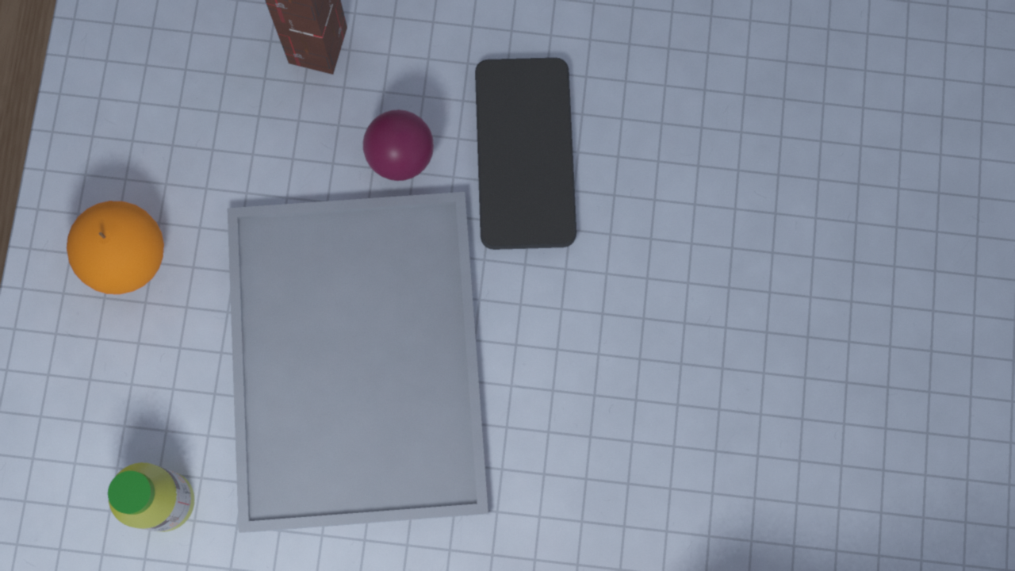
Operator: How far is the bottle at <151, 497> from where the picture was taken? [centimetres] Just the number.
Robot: 96.4
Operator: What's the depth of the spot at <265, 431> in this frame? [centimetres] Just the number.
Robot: 107.7
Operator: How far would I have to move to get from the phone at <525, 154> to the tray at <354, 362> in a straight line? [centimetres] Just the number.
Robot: 21.8
